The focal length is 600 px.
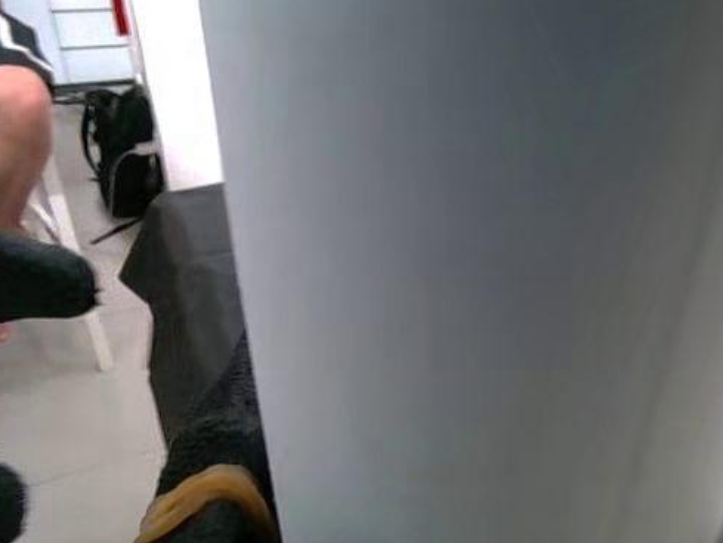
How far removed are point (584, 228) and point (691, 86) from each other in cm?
1.1

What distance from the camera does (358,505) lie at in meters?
0.059

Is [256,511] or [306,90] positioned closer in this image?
[306,90]

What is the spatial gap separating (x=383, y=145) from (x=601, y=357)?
0.024 m

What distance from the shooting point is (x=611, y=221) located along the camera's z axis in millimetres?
41

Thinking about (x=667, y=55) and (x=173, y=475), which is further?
(x=173, y=475)

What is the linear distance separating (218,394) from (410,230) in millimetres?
42

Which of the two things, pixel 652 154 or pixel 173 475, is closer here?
pixel 652 154

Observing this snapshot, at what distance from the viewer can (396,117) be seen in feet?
0.137

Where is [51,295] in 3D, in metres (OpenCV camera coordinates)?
(-0.076, 0.006, 0.149)

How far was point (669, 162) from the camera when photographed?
39mm

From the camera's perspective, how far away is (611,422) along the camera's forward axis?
0.049 m

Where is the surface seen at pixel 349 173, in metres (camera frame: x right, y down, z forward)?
(-0.001, -0.007, 0.045)

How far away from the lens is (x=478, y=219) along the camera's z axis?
4.3cm

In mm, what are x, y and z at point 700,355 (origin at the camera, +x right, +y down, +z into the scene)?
(27, 7, 47)

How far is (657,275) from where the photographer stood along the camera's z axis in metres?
0.043

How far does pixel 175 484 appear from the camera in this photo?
66mm

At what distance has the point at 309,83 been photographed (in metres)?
0.044
